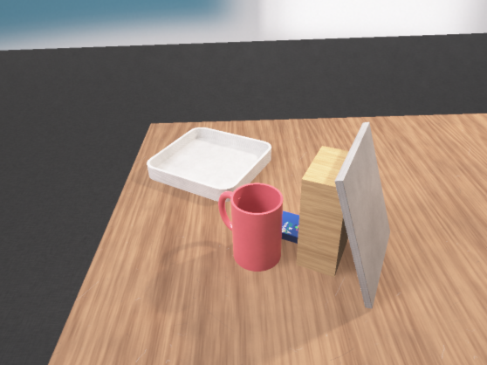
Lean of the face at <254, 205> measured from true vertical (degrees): 0 degrees
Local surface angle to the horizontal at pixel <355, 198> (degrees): 72 degrees
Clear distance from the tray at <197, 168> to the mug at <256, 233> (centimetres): 7.8 cm
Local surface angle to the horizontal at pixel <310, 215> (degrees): 90 degrees
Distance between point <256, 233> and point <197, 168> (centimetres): 29.3 cm
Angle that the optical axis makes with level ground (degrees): 35 degrees
